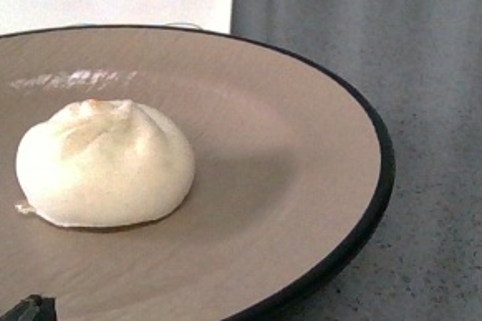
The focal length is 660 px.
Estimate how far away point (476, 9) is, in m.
0.534
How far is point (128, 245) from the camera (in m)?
0.231
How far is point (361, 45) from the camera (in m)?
0.455
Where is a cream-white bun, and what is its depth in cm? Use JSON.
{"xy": [108, 164], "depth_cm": 20.7}
